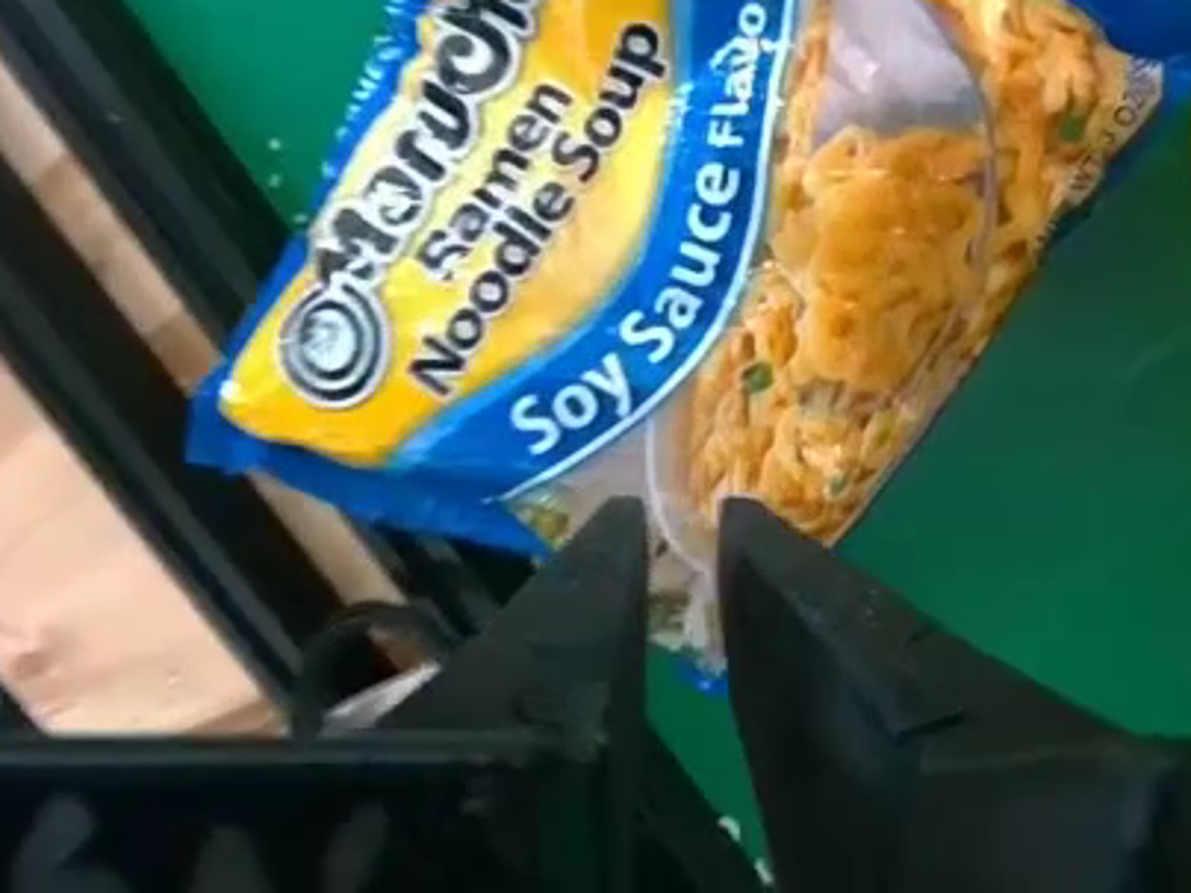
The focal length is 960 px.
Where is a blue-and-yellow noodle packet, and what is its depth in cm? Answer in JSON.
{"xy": [741, 122], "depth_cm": 14.0}
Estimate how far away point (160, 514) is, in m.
0.202
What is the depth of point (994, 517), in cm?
17.5
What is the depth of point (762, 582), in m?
0.086
